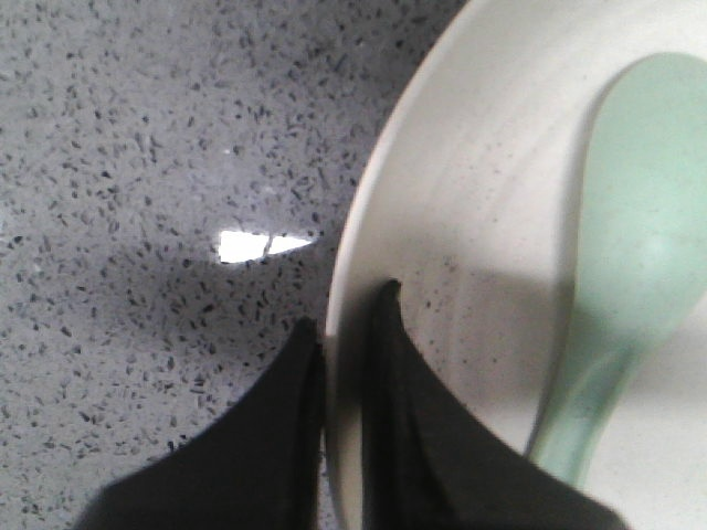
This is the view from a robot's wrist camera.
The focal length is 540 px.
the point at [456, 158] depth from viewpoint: 130 millimeters
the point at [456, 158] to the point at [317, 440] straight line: 71 millimeters
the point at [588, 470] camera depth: 146 millimeters
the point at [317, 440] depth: 101 millimeters
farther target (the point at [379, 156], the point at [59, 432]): the point at [59, 432]
